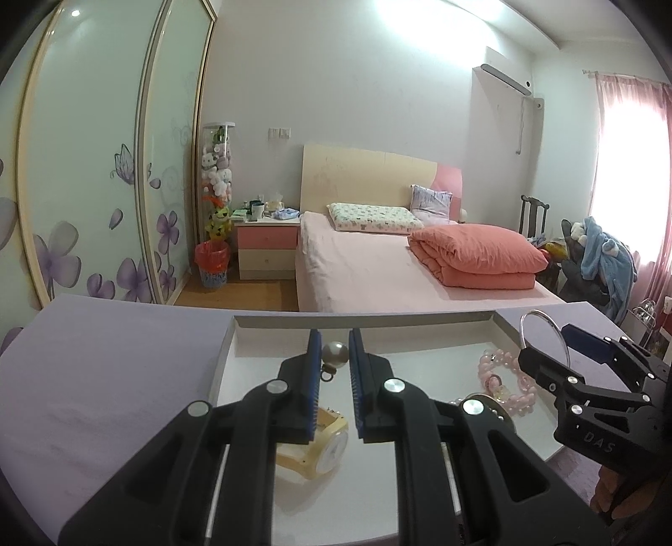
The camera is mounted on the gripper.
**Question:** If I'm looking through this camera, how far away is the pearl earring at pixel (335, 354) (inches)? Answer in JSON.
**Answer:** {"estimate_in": 4.8}

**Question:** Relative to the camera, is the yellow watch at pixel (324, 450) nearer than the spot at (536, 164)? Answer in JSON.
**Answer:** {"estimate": true}

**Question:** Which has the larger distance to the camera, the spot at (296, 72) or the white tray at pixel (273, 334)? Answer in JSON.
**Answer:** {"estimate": "spot at (296, 72)"}

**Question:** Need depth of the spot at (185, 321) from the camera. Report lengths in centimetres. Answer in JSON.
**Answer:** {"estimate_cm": 27.0}

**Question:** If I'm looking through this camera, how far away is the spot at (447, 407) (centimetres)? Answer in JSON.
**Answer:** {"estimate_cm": 6.9}

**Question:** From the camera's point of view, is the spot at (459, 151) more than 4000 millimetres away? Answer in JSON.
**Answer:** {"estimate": false}

